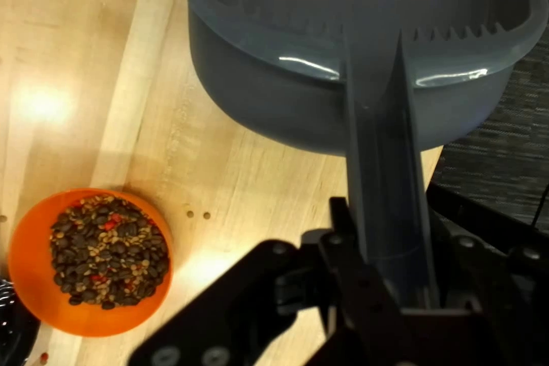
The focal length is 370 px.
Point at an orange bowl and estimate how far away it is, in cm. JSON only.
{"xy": [31, 269], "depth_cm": 30.3}
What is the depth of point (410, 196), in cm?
14.4
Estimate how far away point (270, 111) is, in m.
0.179
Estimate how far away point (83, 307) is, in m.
0.320
